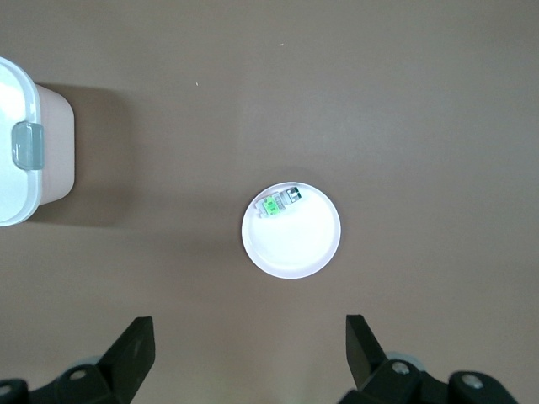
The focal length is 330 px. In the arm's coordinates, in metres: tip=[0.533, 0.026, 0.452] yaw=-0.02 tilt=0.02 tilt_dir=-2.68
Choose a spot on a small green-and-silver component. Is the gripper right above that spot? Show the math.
Small green-and-silver component: at (278, 204)
Going straight down, the gripper lands at: (268, 206)
Offset right in the image ≈ 0.018 m
Offset up in the image ≈ 0.002 m
Image right, in the arm's axes = (cos(yaw), sin(yaw)) = (cos(-0.02), sin(-0.02)) = (1.000, -0.020)
Image up, in the arm's axes = (-sin(yaw), cos(yaw)) = (0.020, 1.000)
Move = offset right × image right + offset up × image up = 0.018 × (1.000, -0.020) + 0.002 × (0.020, 1.000) = (0.018, 0.002) m
New position = tip + move = (0.533, 0.026) + (0.018, 0.002) = (0.551, 0.028) m
Length of the move = √(0.018² + 0.002²) = 0.018 m
Lined up (within 0.02 m)? 0.018 < 0.02, so yes
